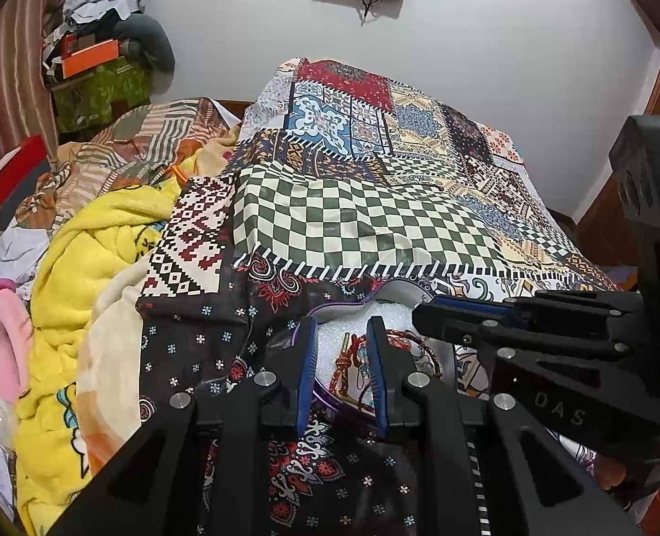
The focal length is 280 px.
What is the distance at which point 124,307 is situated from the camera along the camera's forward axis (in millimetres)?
175

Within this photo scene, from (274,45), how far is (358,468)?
1509mm

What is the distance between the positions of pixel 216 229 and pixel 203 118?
71.2 cm

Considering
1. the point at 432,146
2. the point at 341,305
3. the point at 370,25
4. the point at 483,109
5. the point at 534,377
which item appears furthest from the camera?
the point at 483,109

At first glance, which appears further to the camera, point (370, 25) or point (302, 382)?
point (370, 25)

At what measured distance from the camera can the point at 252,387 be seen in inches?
3.05

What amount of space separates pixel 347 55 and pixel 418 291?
1.361 metres

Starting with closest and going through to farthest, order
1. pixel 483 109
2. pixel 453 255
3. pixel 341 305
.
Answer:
pixel 341 305, pixel 453 255, pixel 483 109

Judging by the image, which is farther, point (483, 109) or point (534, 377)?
point (483, 109)

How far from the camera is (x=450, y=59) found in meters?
1.026

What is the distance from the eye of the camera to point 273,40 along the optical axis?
1009 mm

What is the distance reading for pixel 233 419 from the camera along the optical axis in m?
0.064

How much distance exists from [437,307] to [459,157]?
556mm

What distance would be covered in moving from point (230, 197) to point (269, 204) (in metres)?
0.058

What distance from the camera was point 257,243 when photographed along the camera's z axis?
189 mm

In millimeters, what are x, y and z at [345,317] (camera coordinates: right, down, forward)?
(9, 29, 166)

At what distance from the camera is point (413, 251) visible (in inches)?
8.82

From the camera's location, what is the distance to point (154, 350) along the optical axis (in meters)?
0.161

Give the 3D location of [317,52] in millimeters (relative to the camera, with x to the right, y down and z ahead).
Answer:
(-76, -1027, 1065)

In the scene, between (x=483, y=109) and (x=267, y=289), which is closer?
(x=267, y=289)

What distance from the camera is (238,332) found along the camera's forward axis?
16.5 centimetres

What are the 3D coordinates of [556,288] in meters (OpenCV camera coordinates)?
(0.243, 0.025, 0.233)

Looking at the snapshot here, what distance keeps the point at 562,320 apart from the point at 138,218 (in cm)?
39.8
